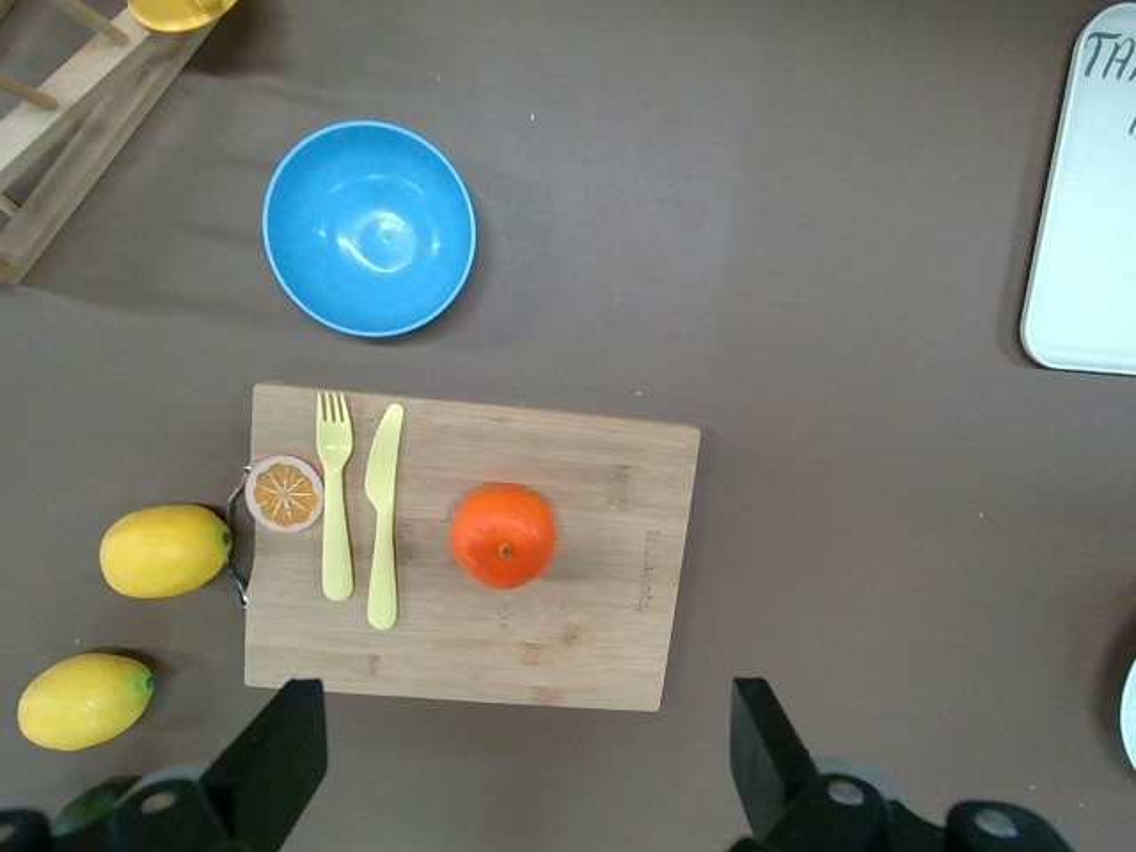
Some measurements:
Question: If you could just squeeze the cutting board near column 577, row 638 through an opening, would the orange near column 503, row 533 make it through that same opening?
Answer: yes

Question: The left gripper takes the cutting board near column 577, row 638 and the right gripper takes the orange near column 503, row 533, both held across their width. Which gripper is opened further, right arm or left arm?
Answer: left arm

